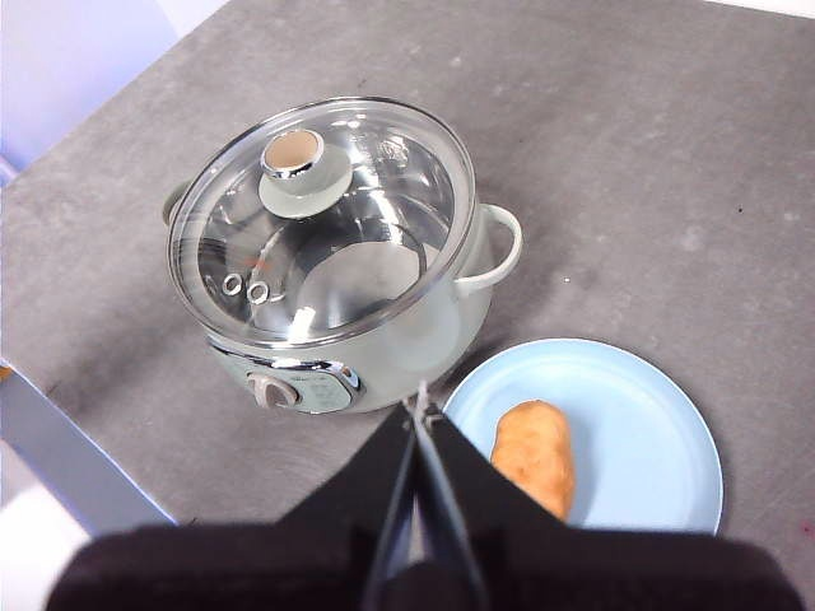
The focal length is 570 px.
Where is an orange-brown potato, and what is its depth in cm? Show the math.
Pixel: (532, 448)
Edge pixels: (500, 418), (573, 476)
Size in pixels = √((573 - 500)² + (476 - 418)²) = 93 px
True size ≈ 6.2 cm
Depth = focal length · true size / size in pixels = 570 · 6.2 / 93 = 38.0 cm
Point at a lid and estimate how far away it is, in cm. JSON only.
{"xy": [366, 232], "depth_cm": 54.8}
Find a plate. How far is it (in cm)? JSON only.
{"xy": [643, 448], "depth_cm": 42.4}
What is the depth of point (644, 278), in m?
0.503
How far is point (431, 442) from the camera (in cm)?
10.6
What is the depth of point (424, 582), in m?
0.089
